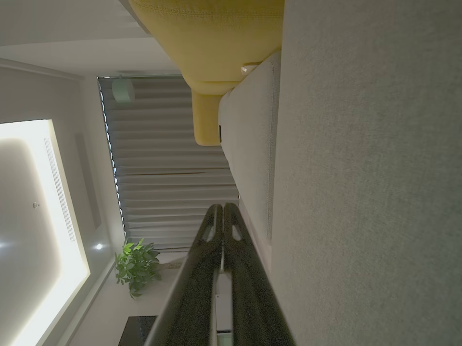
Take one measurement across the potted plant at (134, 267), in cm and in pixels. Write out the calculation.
Actual size ≈ 72.1 cm
Opposite edges: (117, 282), (155, 251)
Size in the image = √((155 − 117)² + (282 − 251)²) = 49 px
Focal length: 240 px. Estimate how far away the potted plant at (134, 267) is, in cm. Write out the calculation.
Depth = focal length × actual size / size in the image = 240 × 72.1 / 49 = 353.1 cm
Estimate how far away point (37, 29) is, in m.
1.599
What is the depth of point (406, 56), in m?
0.134
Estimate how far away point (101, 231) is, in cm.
402.1
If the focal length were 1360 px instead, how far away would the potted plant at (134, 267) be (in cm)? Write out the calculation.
Depth = focal length × actual size / size in the image = 1360 × 72.1 / 49 = 2001.1 cm
